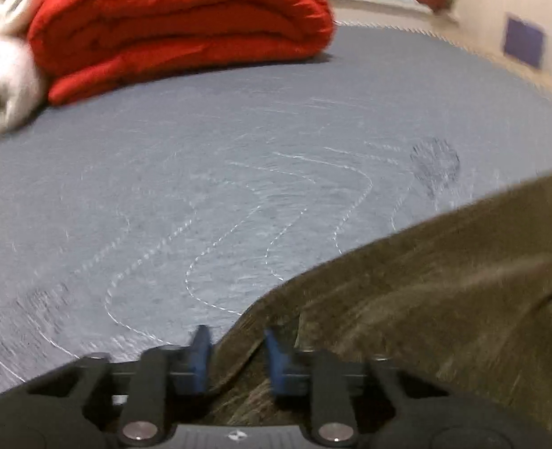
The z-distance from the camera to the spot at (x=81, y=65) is 45.9 centimetres.
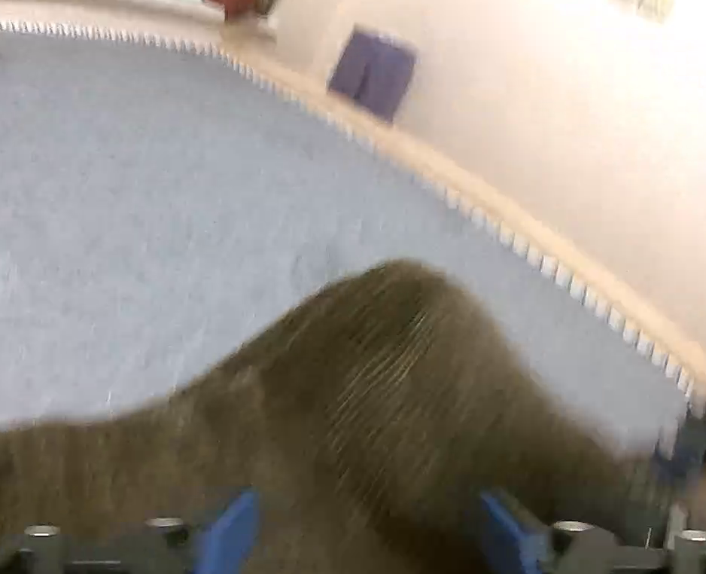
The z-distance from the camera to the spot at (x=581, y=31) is 124.5 centimetres.
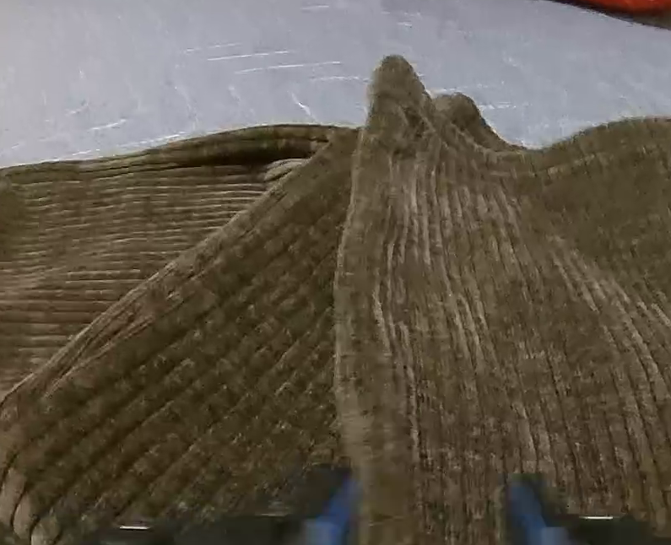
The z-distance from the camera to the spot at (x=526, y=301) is 17.9 centimetres.
